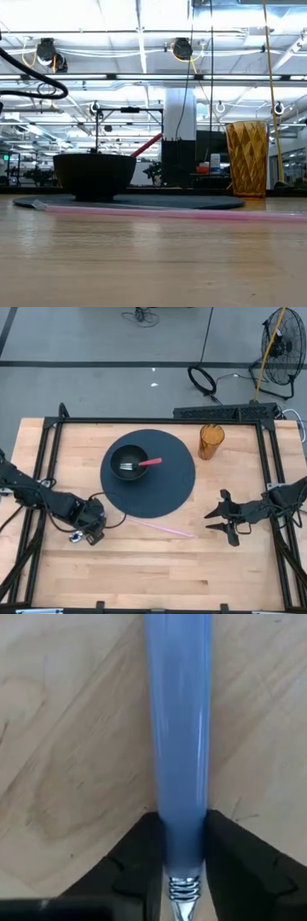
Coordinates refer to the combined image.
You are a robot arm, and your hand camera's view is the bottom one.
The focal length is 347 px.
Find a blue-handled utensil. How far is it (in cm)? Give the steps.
Position in the image: (177, 706)
Edge pixels: (156, 760), (209, 760)
Size in pixels = 209 - 156 = 53 px
Real size ≈ 1.4 cm
Depth = focal length × real size / size in pixels = 347 × 1.4 / 53 = 9.2 cm
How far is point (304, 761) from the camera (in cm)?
9.7
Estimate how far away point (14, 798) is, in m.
0.097
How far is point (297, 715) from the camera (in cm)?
9.3
